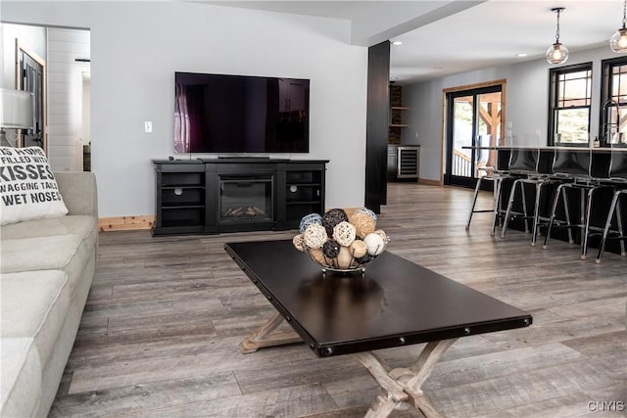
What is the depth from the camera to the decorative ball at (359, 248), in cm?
205.5
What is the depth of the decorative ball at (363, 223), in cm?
217.6
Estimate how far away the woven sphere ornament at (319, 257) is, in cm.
210.2
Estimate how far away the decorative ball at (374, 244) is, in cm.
208.0
